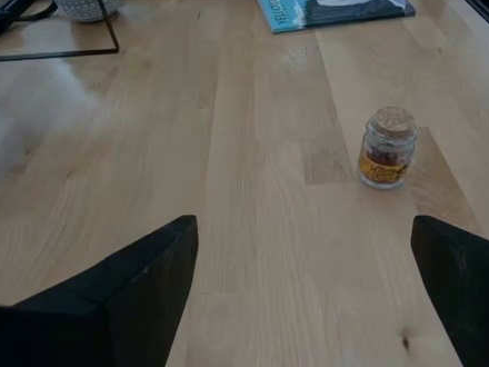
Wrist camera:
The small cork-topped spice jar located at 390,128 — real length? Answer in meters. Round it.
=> I make the small cork-topped spice jar located at 390,128 about 0.07 m.
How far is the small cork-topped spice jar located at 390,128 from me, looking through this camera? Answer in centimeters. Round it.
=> I'd say 26 cm.
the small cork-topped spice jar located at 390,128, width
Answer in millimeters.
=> That'd be about 38 mm.
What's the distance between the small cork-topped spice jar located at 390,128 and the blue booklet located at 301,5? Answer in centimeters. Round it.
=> Just about 35 cm.
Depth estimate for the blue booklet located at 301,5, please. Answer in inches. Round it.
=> Its depth is about 21 in.
